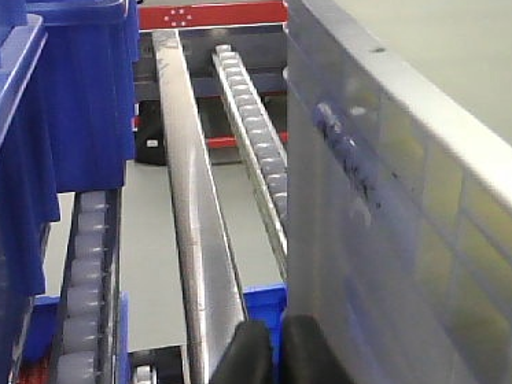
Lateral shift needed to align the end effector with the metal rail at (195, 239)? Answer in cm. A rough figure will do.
left: 5 cm

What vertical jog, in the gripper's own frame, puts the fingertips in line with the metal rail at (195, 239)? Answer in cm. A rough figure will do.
down: 15 cm

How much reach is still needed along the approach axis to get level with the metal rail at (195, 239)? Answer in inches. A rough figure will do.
14 in

